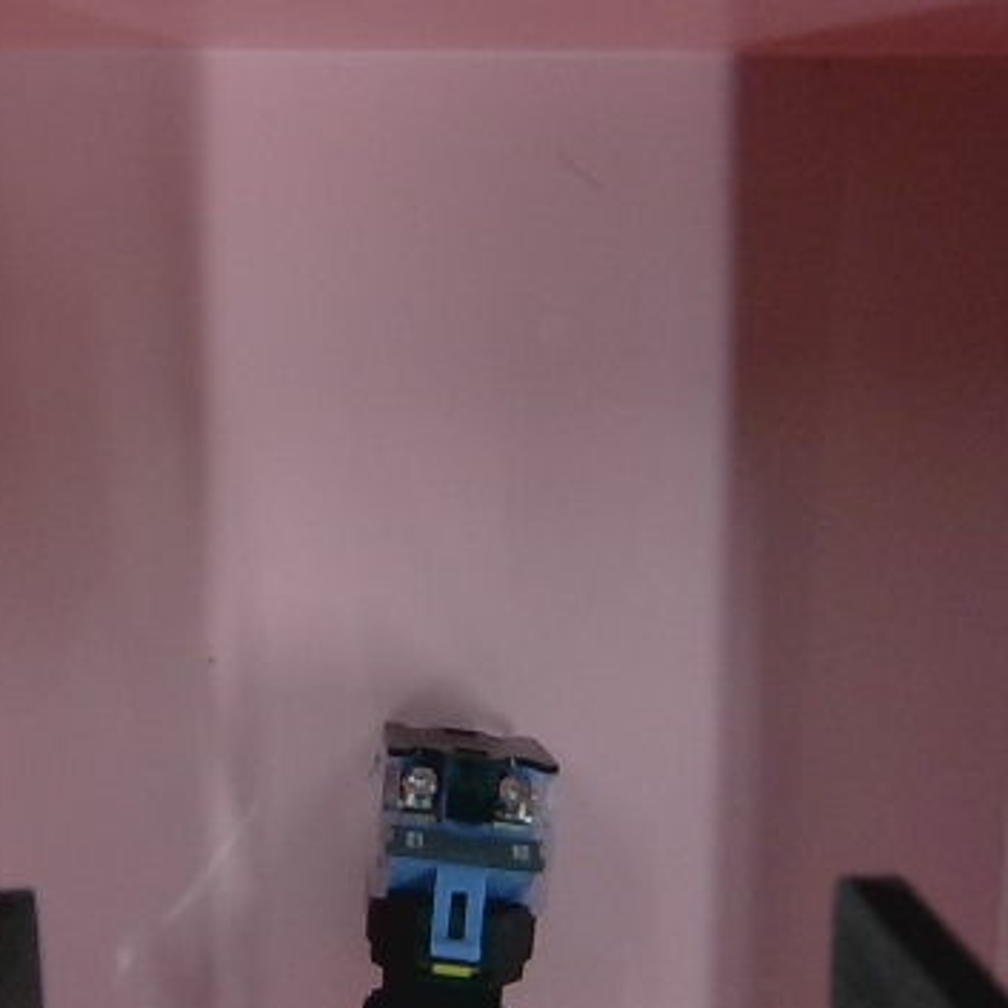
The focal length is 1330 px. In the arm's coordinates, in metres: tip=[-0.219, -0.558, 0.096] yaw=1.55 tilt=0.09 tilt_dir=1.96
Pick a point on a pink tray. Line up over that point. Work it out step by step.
Pink tray: pixel (181, 292)
Going straight down, the gripper lands at: (363, 731)
Gap right in the image ~ -0.030 m
Gap up in the image ~ 0.079 m
Image right, in the arm's axes = (cos(yaw), sin(yaw)) = (cos(1.55), sin(1.55)) = (0.021, 1.000)
Image up, in the arm's axes = (-sin(yaw), cos(yaw)) = (-1.000, 0.021)
Move = gap right * image right + gap up * image up = -0.030 * (0.021, 1.000) + 0.079 * (-1.000, 0.021) = (-0.080, -0.028) m
New position = tip + move = (-0.219, -0.558) + (-0.080, -0.028) = (-0.299, -0.586) m
Length of the move = sqrt((-0.080)**2 + (-0.028)**2) = 0.085 m
Lined up before the move (within 0.02 m)? 0.085 >= 0.02, so no
